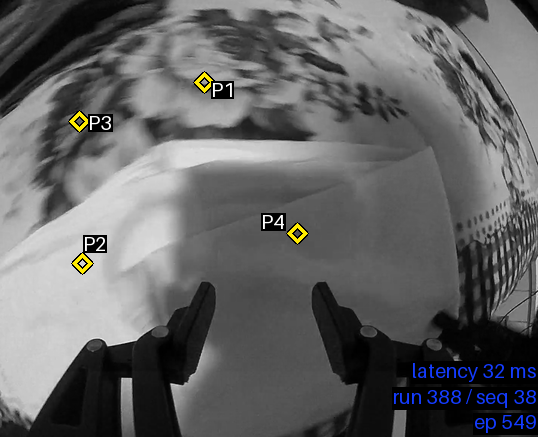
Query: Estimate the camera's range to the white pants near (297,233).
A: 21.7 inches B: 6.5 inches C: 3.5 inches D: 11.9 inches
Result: B: 6.5 inches
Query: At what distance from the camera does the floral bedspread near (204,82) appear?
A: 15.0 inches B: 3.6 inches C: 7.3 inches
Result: C: 7.3 inches
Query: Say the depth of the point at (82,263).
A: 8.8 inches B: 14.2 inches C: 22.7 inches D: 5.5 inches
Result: D: 5.5 inches
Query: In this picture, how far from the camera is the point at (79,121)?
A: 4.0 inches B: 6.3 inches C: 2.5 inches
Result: B: 6.3 inches
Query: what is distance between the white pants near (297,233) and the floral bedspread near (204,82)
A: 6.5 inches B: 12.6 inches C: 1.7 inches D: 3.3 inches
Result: A: 6.5 inches
